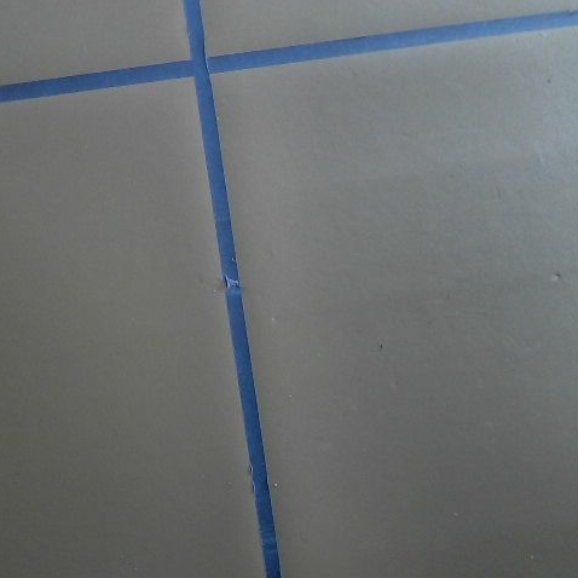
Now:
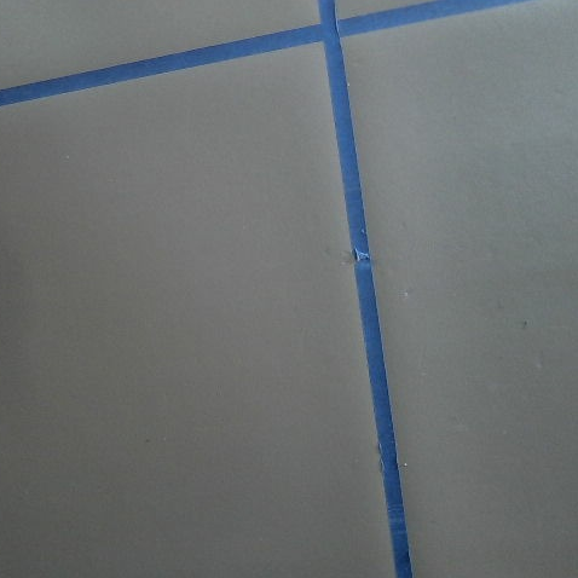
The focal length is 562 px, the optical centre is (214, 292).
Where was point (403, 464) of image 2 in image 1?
[273, 485]
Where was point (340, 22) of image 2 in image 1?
[210, 59]
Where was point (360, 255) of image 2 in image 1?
[231, 283]
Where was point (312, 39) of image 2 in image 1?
[183, 74]
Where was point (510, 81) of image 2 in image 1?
[364, 123]
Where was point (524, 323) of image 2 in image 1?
[380, 346]
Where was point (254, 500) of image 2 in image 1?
[129, 528]
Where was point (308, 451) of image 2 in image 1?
[183, 476]
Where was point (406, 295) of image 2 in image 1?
[274, 321]
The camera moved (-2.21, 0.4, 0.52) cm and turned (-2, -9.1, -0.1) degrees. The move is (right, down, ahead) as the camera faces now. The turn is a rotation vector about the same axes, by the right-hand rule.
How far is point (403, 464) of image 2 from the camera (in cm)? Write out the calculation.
In image 1: (273, 485)
Lens distortion: small
Corrected for the turn = (273, 485) rotated by (2, 9.1, 0.1) degrees = (364, 469)
Shift in x = 364 - 403 = -39 px
Pixels from centre = 364 - 214 = 150 px
Depth = (focal length · move right - pixels from centre · move ahead) / shift = (562 · (-2.21) - 150 · 0.52) / (-39) = (-1242.02 - 78) / (-39) = -1320.02 / (-39) = 33.8 cm
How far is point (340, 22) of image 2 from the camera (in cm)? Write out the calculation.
In image 1: (210, 59)
Lens distortion: small
Corrected for the turn = (210, 59) rotated by (2, 9.1, 0.1) degrees = (301, 33)
Shift in x = 301 - 340 = -39 px
Pixels from centre = 301 - 214 = 87 px
Depth = (focal length · move right - pixels from centre · move ahead) / shift = (562 · (-2.21) - 87 · 0.52) / (-39) = (-1242.02 - 45.24) / (-39) = -1287.26 / (-39) = 33.0 cm
